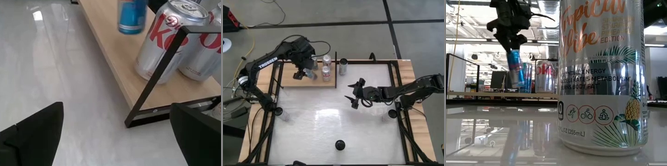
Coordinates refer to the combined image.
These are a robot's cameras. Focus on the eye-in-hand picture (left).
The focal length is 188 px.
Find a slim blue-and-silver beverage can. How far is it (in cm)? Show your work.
Position in the image: (132, 3)
Edges: (117, 3), (147, 3)
Size in pixels = 147 - 117 = 30 px
Physical size ~ 5.2 cm
Depth = focal length * physical size / size in pixels = 188 * 5.2 / 30 = 32.6 cm
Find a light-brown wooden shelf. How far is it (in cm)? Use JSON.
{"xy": [106, 43], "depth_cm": 37.5}
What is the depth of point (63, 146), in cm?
26.3
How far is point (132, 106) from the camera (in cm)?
28.3
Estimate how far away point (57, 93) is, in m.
0.326
